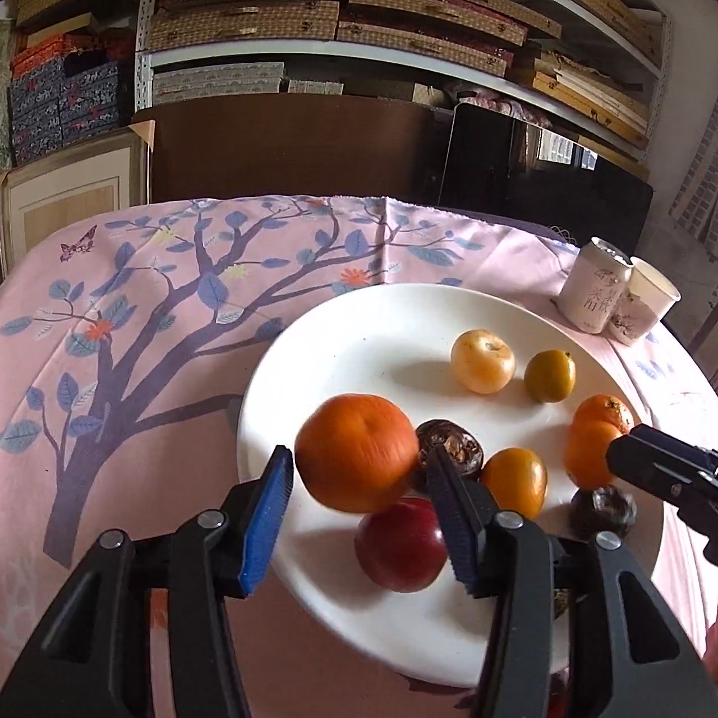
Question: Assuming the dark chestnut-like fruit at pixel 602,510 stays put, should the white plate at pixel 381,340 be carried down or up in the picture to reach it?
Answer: down

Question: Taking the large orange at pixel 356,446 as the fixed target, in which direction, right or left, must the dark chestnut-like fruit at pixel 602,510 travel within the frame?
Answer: left

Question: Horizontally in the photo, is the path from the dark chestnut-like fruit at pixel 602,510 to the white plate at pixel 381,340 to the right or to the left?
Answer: left

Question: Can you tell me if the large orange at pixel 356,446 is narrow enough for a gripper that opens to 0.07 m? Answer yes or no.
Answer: Yes.

